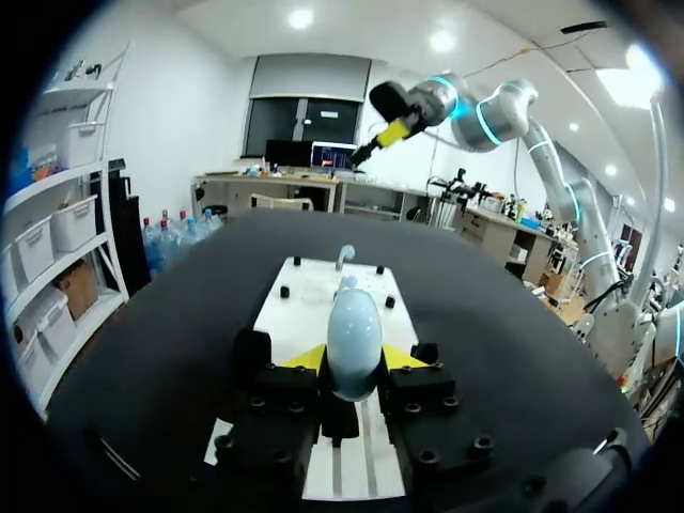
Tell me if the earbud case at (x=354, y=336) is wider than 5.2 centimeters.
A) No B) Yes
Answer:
A
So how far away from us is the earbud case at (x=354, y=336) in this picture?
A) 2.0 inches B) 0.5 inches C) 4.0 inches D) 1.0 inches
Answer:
C
